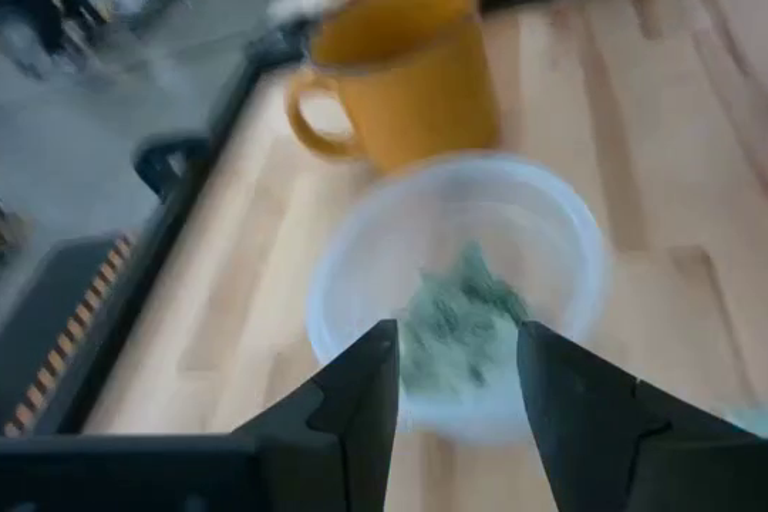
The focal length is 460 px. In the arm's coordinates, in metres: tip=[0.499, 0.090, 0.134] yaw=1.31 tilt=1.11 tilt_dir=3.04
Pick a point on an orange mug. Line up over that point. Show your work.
Orange mug: at (411, 98)
Going straight down, the gripper lands at: (488, 398)
Error right in the image ≈ -0.024 m
Error up in the image ≈ 0.183 m
Image right, in the arm's axes = (cos(yaw), sin(yaw)) = (cos(1.31), sin(1.31)) = (0.258, 0.966)
Image up, in the arm's axes = (-sin(yaw), cos(yaw)) = (-0.966, 0.258)
Move = error right × image right + error up × image up = -0.024 × (0.258, 0.966) + 0.183 × (-0.966, 0.258) = (-0.183, 0.024) m
Goal = tip + move = (0.499, 0.090) + (-0.183, 0.024) = (0.316, 0.114) m
Distance to move = √((-0.183)² + 0.024²) = 0.185 m
Lined up before moving (within 0.02 m)? 0.185 ≥ 0.02, so no
